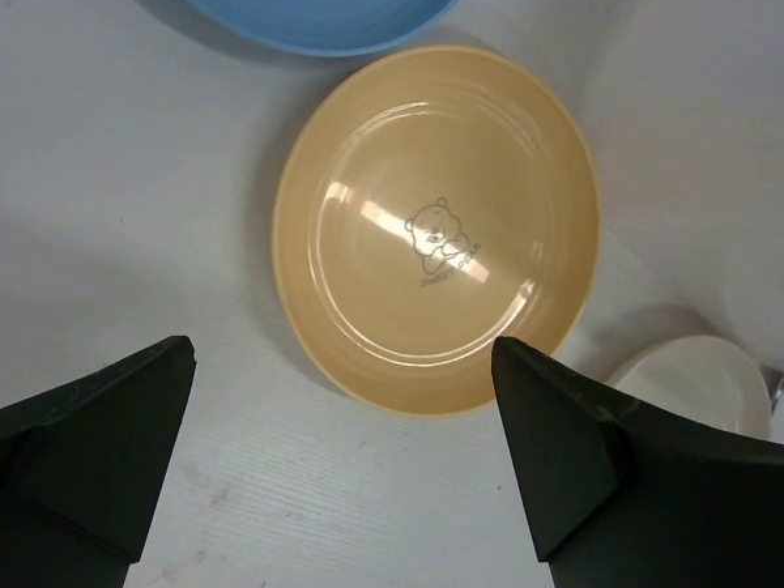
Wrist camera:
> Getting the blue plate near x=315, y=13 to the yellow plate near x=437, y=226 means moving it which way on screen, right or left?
right
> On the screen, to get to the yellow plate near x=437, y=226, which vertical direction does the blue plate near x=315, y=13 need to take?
down
